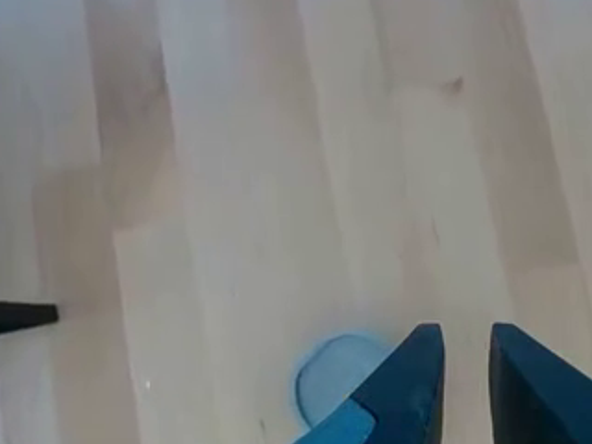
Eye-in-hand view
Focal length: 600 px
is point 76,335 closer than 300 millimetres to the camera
no
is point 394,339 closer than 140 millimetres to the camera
no
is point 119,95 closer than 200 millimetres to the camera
no
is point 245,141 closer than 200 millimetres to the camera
no
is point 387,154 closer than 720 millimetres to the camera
yes
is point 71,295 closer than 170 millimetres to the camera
no
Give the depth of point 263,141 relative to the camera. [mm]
395 millimetres
